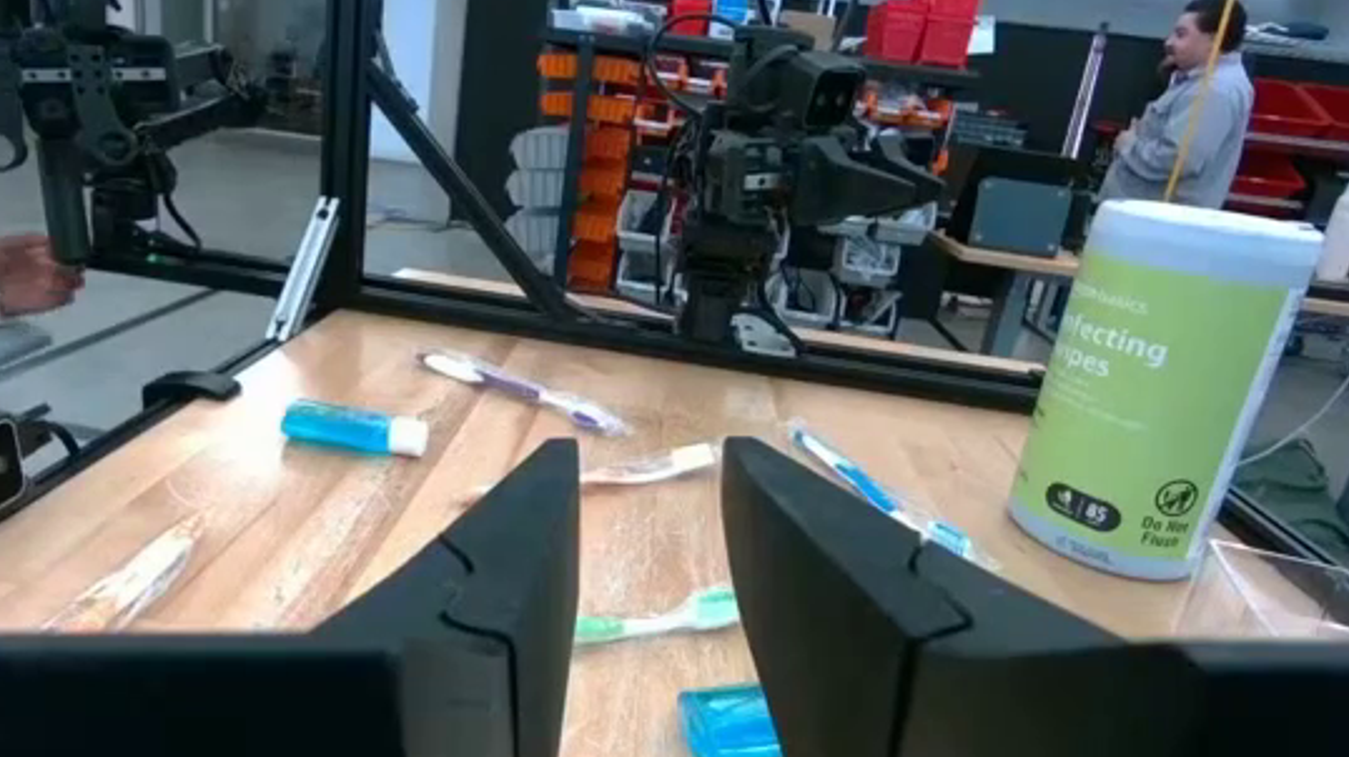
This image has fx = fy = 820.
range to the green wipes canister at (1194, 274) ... 42.9 cm.
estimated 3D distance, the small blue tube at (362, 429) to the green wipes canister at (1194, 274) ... 48.2 cm.
